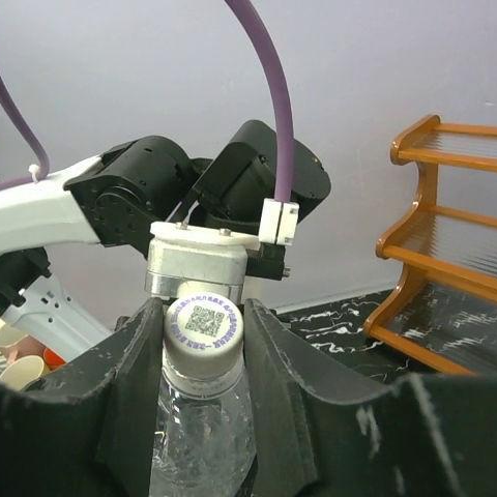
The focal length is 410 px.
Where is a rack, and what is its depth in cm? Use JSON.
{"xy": [478, 256], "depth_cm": 55.9}
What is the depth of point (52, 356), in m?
0.69
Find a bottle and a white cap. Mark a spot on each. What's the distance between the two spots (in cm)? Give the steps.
Bottle: pixel (205, 449), depth: about 15.6 cm
White cap: pixel (202, 321), depth: about 14.2 cm
Offset in the image plane: about 5.2 cm
Depth offset = 15.6 - 14.2 = 1.4 cm
Straight-line distance = sqrt(offset in the image plane^2 + depth offset^2) = sqrt(5.2^2 + 1.4^2) = 5.4 cm
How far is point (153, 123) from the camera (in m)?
0.64
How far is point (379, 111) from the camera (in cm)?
62.6
